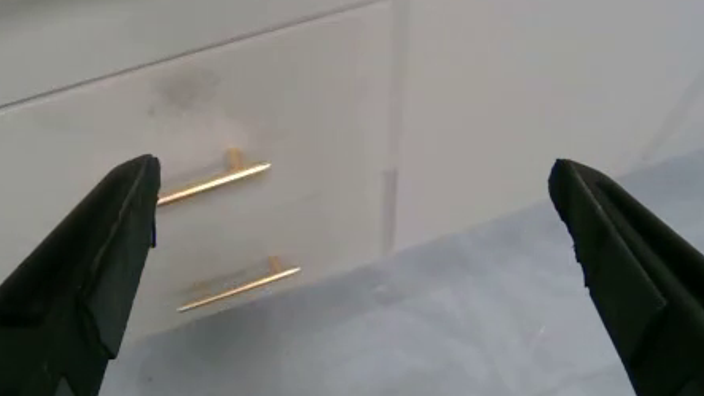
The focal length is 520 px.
> distance camera point (x=151, y=307)
~57.5 centimetres
> distance camera point (x=324, y=107)
~39.9 centimetres
> distance camera point (x=487, y=345)
~80.6 centimetres
> distance camera point (x=280, y=210)
~48.9 centimetres
> distance camera point (x=584, y=333)
~80.7 centimetres
